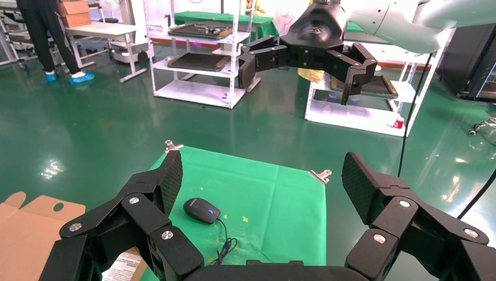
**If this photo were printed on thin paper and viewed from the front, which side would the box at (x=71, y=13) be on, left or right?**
Left

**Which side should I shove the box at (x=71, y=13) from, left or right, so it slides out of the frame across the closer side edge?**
Right

